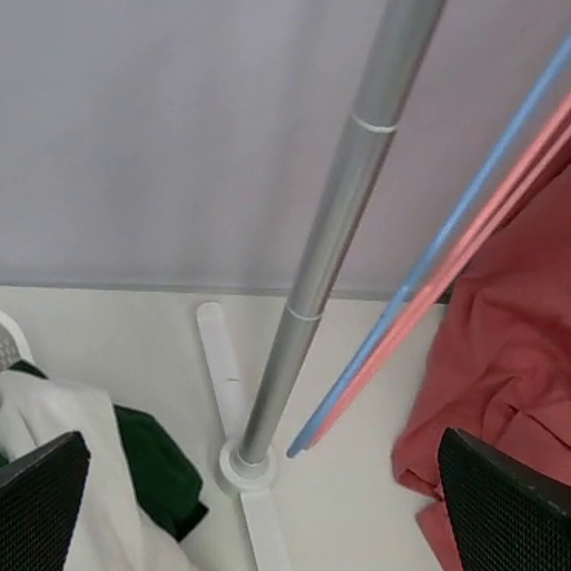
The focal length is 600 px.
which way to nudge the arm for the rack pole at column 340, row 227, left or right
Right.

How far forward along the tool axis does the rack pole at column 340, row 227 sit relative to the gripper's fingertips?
15.7 cm.

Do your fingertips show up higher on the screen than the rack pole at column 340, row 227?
No.

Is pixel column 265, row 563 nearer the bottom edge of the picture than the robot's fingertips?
Yes.

